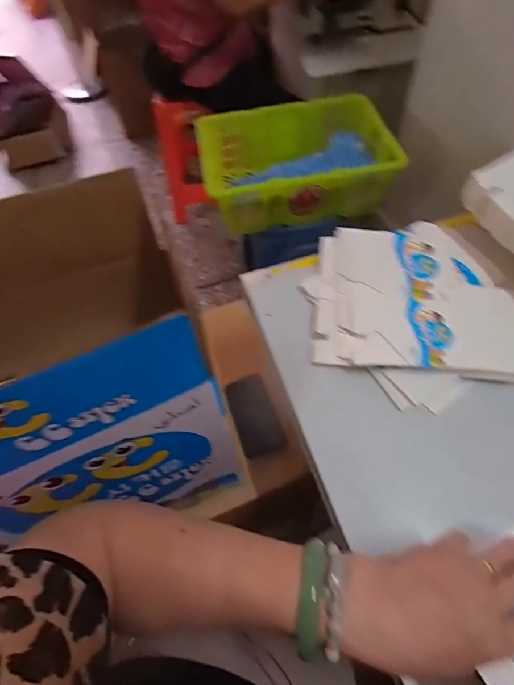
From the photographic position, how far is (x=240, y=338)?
0.796 metres

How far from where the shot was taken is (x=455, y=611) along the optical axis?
26.5 centimetres

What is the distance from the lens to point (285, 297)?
0.582 metres

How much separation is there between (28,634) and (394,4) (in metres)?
1.503

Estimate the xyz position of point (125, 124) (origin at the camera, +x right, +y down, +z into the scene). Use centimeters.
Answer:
(-73.2, -121.7, 213.2)

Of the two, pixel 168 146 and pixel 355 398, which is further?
pixel 168 146

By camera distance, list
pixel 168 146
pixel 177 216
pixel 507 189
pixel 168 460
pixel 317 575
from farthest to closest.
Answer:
pixel 177 216, pixel 168 146, pixel 507 189, pixel 168 460, pixel 317 575

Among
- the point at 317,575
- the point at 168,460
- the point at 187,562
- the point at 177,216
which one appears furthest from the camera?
the point at 177,216

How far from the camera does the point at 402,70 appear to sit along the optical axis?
3.490 feet

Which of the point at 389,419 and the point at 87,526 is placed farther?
the point at 389,419

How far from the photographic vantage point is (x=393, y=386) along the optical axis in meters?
0.492

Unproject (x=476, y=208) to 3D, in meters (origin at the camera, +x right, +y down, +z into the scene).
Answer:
(0.333, -0.204, 0.580)

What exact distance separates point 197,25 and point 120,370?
1.217m

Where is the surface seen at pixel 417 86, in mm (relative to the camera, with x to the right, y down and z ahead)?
(443, -710, 1057)

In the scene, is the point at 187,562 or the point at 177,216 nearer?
the point at 187,562

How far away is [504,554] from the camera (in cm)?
31.1

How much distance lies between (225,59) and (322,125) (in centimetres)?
40.2

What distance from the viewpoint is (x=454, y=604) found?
0.879 feet

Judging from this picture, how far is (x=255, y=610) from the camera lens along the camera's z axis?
0.950ft

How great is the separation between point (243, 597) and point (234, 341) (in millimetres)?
544

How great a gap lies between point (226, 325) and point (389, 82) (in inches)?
34.74

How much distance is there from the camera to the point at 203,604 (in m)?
0.293

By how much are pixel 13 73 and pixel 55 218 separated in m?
2.088
